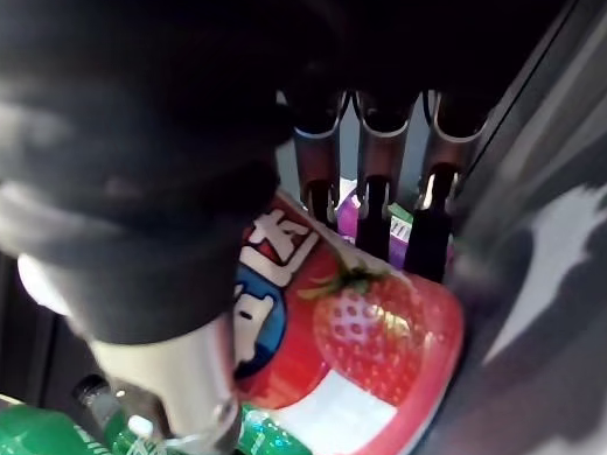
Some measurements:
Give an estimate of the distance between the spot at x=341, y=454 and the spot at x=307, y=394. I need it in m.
Roughly 0.019 m in a straight line.
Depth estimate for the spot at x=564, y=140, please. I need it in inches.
Around 4.6 in.
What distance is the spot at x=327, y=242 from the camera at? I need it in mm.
I'd estimate 95 mm.
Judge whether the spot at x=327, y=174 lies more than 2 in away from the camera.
yep
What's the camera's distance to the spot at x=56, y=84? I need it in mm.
Roughly 43 mm.
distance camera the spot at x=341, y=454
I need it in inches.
The depth is 3.4 in.
